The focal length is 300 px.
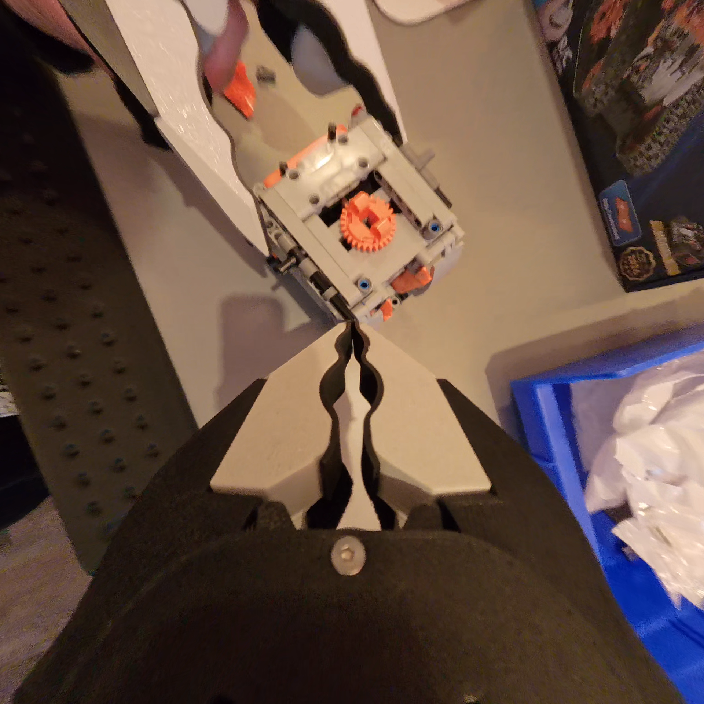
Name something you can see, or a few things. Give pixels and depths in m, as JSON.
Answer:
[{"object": "black pin", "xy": [339, 301], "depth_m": 0.148}]

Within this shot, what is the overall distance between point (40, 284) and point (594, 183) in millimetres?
463

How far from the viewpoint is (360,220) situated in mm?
154

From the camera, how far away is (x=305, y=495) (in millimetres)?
70

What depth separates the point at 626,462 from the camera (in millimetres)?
190

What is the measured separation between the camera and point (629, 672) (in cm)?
4.1

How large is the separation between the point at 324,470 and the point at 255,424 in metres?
0.02

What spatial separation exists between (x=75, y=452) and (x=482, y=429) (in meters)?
0.26

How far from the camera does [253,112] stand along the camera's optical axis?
0.818 feet

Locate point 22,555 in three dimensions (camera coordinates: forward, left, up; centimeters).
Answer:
(93.8, 104.6, -64.7)

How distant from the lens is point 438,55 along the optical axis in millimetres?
273

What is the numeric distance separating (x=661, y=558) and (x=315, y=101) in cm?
44.4

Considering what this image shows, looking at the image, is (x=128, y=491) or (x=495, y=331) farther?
(x=495, y=331)

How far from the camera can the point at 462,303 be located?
0.871 feet

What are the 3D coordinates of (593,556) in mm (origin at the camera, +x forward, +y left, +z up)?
(53, -44, -37)

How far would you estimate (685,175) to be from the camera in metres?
0.21

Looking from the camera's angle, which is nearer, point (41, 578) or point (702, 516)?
point (702, 516)
